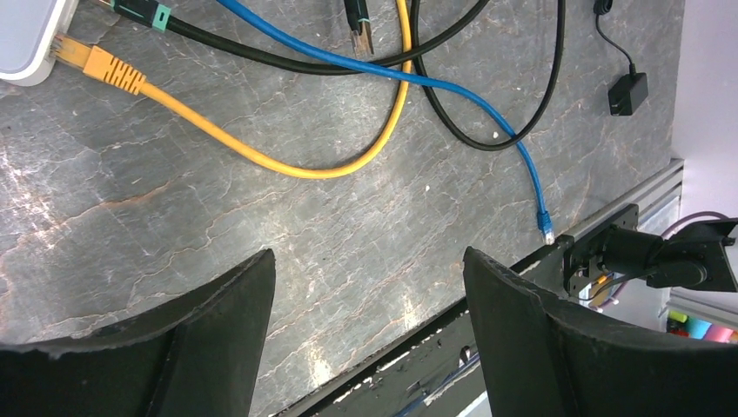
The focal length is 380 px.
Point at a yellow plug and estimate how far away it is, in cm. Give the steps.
Position in the image: (90, 60)
Endpoints: (91, 77), (104, 50)
Apparent size = sqrt((104 - 91)^2 + (77 - 50)^2) = 30 px
Physical size: about 1.3 cm
Depth = focal length * physical size / apparent size = 380 * 1.3 / 30 = 16.5 cm
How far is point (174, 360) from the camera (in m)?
0.071
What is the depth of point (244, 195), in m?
0.235
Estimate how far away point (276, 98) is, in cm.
23.6
